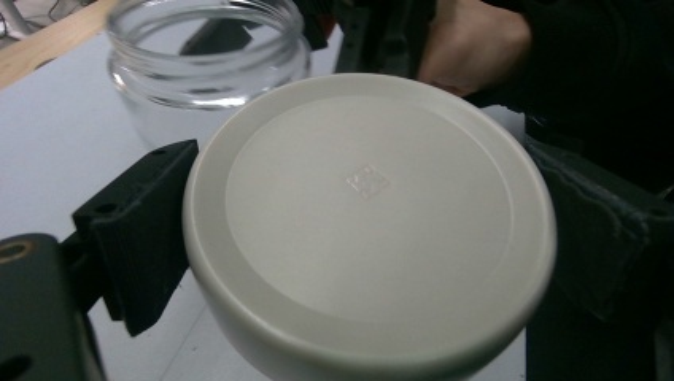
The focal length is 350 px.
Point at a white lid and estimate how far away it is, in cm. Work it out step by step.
Position in the image: (371, 219)
Opposite edges: (185, 227), (553, 227)
Size in pixels = 553 - 185 = 368 px
Real size ≈ 7.7 cm
Depth = focal length * real size / size in pixels = 350 * 7.7 / 368 = 7.3 cm
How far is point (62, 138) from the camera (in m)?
0.306
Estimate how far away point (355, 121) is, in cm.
8.9
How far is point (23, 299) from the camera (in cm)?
5.2
